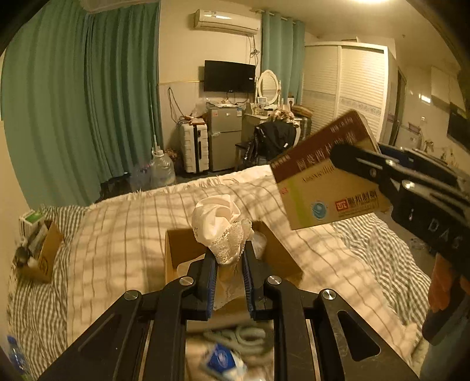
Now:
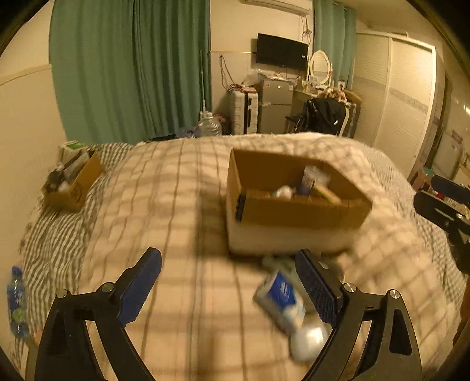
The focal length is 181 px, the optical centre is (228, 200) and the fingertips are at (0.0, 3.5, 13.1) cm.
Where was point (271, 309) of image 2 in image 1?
[214, 373]
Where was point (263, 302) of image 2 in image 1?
[206, 369]
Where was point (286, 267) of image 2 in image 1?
[226, 337]
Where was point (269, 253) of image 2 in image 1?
[208, 329]
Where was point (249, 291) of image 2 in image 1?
[194, 360]
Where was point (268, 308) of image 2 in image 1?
[211, 373]
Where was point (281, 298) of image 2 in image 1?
[219, 366]
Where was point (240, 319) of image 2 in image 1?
out of view
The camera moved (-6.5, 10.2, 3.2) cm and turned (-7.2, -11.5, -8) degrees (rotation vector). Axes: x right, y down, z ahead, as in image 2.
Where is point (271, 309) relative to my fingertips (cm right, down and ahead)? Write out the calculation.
Match in image 1: (214, 373)
Lens distortion: too large to triangulate
Depth ≈ 17.2 cm
Right of the camera ≈ 4.9 cm
Down from the camera ≈ 12.3 cm
Offset = (right, down, depth) - fingertips = (4.9, 12.3, 17.2) - (0.0, 3.5, 13.1) = (4.9, 8.8, 4.1) cm
If I closed now, would that point be between the fingertips? no
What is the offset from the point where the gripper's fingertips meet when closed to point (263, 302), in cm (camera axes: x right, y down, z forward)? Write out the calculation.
Match in image 1: (206, 369)
Lens distortion: too large to triangulate
Depth ≈ 17.6 cm
Right of the camera ≈ 3.9 cm
Down from the camera ≈ 11.4 cm
Offset = (right, down, depth) - fingertips = (3.9, 11.4, 17.6) - (0.0, 3.5, 13.1) = (3.9, 7.9, 4.5) cm
If I closed now, would that point be between the fingertips? no
